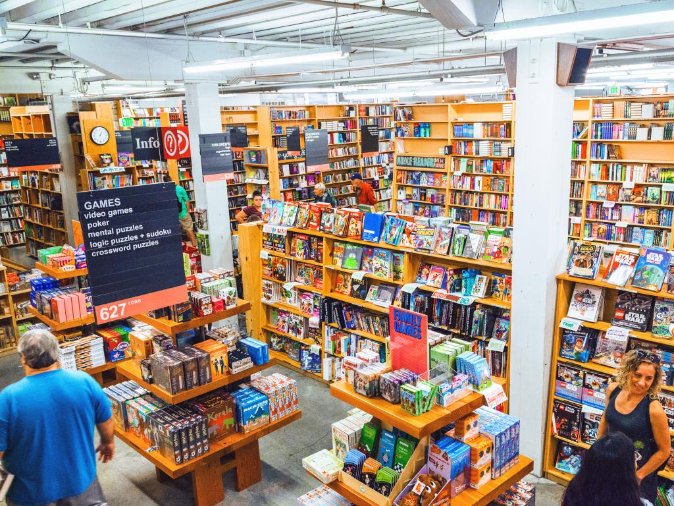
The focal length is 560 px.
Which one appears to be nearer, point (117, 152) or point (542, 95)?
point (542, 95)

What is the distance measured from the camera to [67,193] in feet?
37.4

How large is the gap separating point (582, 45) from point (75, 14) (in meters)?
6.63

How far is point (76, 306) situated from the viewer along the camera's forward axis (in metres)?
5.95

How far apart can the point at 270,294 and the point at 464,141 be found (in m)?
5.55

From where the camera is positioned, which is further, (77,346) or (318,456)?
(77,346)

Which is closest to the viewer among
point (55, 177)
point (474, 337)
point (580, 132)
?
point (474, 337)

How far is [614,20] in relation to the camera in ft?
10.2

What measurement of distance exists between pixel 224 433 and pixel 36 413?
1.71 metres

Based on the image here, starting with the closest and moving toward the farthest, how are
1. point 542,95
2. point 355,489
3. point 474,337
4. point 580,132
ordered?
point 355,489
point 542,95
point 474,337
point 580,132

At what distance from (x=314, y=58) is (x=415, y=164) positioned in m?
6.40

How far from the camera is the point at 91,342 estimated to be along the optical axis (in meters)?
5.93

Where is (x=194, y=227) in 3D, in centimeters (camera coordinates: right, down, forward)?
(-297, -53, 1169)

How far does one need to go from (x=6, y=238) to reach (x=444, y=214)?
413 inches

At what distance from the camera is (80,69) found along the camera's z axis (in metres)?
15.2

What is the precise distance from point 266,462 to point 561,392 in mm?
2733

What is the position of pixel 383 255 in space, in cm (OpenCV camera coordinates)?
(49, 2, 596)

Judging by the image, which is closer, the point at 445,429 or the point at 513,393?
the point at 445,429

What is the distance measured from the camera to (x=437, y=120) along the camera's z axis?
449 inches

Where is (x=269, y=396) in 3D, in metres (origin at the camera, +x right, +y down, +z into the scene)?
(-0.57, 1.22, 4.78)

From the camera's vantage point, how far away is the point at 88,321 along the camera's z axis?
6.02 m

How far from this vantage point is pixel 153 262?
4.14m

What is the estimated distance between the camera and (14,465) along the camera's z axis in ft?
10.6
